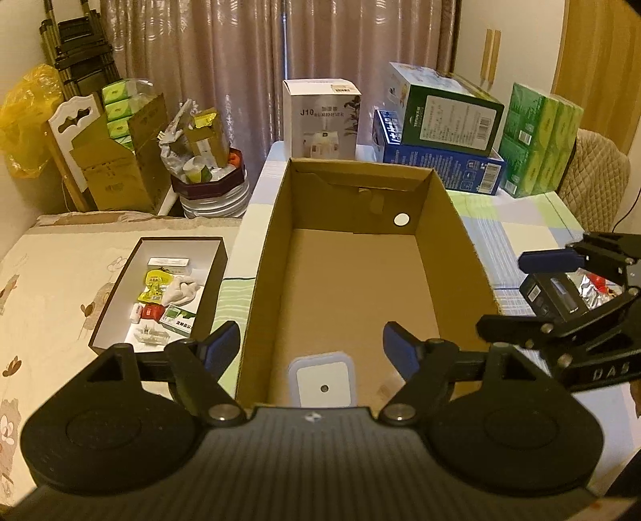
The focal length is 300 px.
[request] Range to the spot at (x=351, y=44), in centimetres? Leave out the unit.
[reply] 119.7
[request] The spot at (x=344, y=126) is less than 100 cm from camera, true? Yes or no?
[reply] Yes.
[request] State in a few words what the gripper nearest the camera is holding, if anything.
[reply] Nothing, its jaws are empty.
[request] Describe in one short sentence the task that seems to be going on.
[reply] Items seem to be getting packed into or unpacked from an open cardboard box.
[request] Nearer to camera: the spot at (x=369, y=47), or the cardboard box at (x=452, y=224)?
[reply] cardboard box at (x=452, y=224)
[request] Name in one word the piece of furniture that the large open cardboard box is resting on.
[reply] Table
